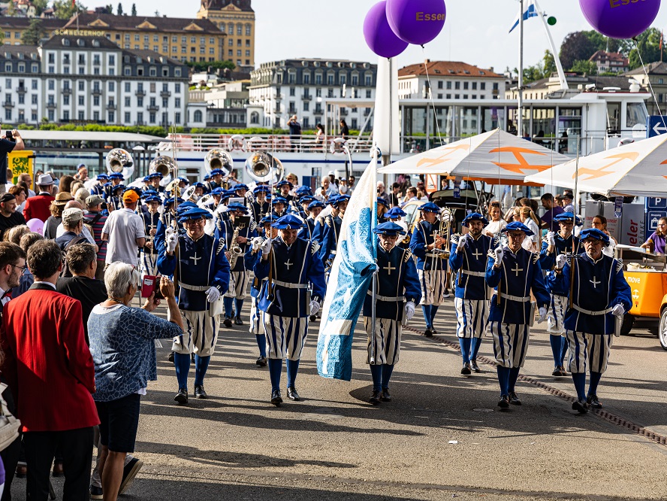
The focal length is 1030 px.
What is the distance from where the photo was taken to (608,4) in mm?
10775

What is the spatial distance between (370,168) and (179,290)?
2262mm

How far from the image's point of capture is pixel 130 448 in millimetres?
6185

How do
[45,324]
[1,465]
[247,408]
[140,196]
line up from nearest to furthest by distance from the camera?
[1,465] < [45,324] < [247,408] < [140,196]

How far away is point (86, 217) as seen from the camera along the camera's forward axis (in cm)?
1234

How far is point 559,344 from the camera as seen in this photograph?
462 inches

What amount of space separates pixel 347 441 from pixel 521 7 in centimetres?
2176

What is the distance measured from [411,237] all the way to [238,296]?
8.44 ft

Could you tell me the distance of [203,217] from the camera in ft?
32.4

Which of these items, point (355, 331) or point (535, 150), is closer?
point (355, 331)

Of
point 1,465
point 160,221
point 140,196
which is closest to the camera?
point 1,465

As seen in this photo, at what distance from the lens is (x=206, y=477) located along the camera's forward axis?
7157 mm

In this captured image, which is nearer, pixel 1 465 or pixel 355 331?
pixel 1 465

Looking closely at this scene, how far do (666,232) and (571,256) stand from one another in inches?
253

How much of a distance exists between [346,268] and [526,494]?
350 cm

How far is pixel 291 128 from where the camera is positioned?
1650 inches

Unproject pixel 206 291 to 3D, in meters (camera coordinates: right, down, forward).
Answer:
(-1.19, 0.38, 9.64)

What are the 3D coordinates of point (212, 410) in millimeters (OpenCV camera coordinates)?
(-1083, 1434, 9234)

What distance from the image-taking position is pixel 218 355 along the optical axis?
39.8ft

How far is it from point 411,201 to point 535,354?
7.37m

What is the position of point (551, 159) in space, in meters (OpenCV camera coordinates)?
(3.66, -1.52, 17.19)

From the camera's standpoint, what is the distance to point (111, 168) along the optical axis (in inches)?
1071

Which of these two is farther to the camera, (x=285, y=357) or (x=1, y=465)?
(x=285, y=357)
